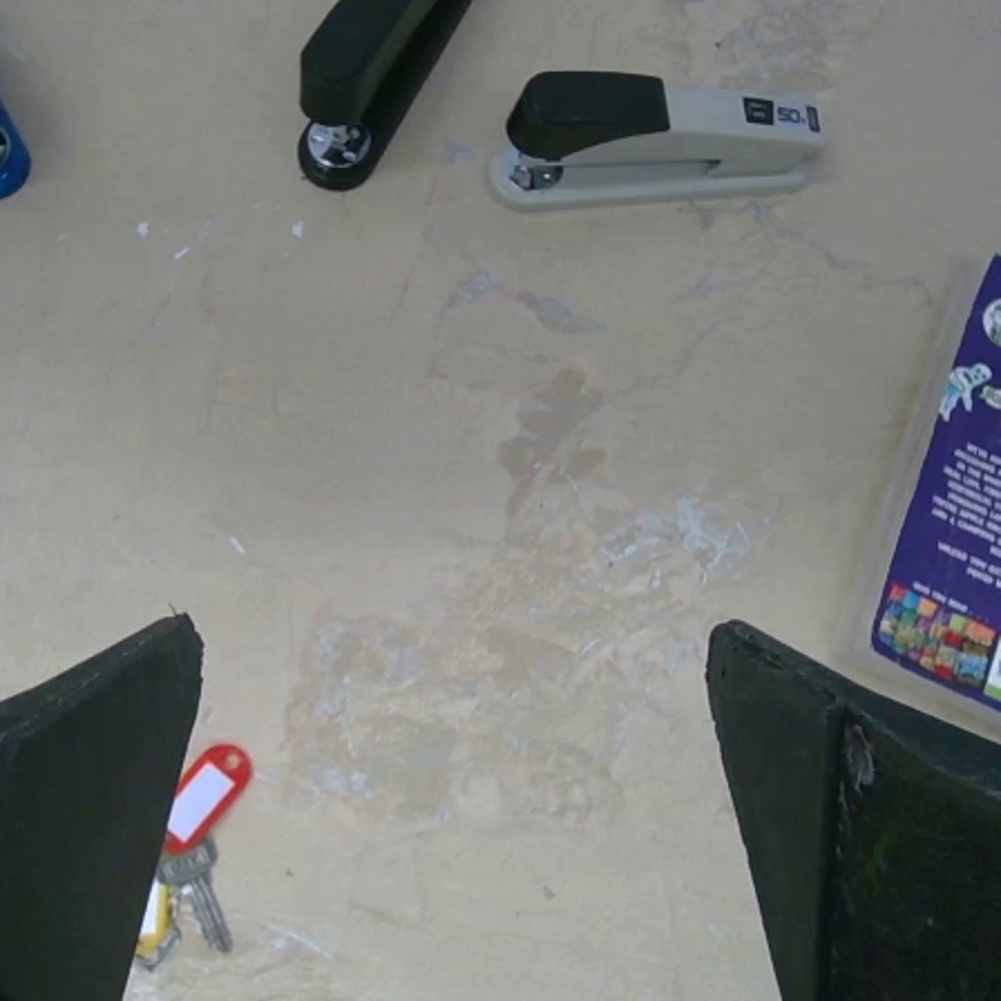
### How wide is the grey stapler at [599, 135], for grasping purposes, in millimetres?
Approximately 56 millimetres.

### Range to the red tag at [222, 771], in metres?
It's roughly 0.362 metres from the lens.

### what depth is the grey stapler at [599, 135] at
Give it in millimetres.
Close to 373 millimetres.

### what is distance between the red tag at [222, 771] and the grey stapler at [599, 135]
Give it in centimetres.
31.2 centimetres or so.

